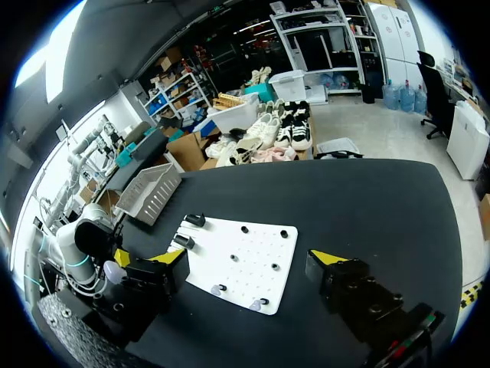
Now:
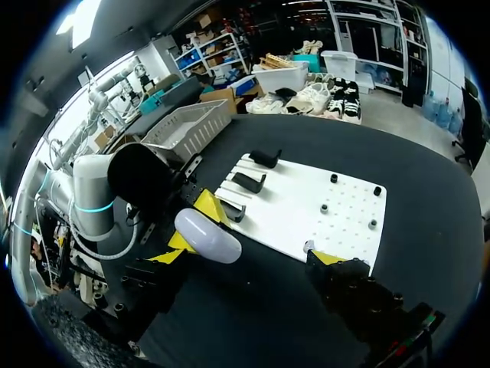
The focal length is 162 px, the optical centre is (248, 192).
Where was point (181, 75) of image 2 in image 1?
[152, 121]
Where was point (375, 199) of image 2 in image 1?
[282, 242]
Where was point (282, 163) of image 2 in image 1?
[209, 221]
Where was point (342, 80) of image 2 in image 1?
[291, 102]
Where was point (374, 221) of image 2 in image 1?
[274, 264]
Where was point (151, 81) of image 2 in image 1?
[120, 138]
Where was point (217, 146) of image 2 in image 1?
[170, 207]
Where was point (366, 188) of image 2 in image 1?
[274, 233]
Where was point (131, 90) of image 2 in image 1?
[105, 146]
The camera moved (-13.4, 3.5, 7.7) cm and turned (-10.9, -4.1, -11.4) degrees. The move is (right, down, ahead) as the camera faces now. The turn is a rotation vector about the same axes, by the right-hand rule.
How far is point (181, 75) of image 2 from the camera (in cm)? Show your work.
Same point in image 1: (152, 121)
Lens distortion: too large to triangulate
Estimated depth ≈ 362.0 cm
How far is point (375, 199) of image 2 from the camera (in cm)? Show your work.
Same point in image 1: (282, 242)
Lens distortion: too large to triangulate
Estimated depth ≈ 19.7 cm
